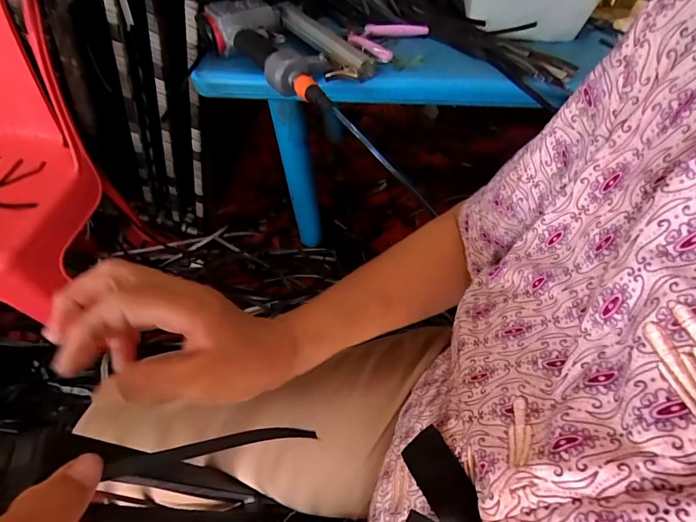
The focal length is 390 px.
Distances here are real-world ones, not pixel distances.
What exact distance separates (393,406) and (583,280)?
207mm

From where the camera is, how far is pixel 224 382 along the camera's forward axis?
0.239 metres

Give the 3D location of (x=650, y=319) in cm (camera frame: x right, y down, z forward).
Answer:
(11.7, 2.3, 15.1)

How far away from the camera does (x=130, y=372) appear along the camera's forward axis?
8.85 inches

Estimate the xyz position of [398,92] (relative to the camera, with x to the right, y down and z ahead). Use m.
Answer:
(0.073, -0.246, 0.575)

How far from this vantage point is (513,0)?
57.6 centimetres

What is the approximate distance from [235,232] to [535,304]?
0.931m

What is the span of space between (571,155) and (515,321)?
4.07 inches

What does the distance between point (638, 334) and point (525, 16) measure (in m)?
0.562

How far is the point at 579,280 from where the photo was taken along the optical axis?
0.212 metres

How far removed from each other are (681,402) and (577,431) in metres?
0.037

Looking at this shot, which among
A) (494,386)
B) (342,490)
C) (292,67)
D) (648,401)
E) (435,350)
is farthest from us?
(292,67)

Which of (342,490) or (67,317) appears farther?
(342,490)

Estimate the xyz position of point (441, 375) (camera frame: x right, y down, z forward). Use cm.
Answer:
(8.1, 9.9, 33.9)

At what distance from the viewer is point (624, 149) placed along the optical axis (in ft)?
0.642

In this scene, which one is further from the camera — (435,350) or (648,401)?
(435,350)

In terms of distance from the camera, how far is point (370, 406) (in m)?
0.354

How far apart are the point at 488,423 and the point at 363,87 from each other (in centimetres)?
50.7

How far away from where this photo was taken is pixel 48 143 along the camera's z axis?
78.9 cm

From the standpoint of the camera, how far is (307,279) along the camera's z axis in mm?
929

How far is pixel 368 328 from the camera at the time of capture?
0.317 metres

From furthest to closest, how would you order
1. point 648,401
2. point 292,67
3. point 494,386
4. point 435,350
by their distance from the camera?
point 292,67 > point 435,350 > point 494,386 > point 648,401

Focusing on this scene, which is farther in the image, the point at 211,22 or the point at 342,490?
the point at 211,22
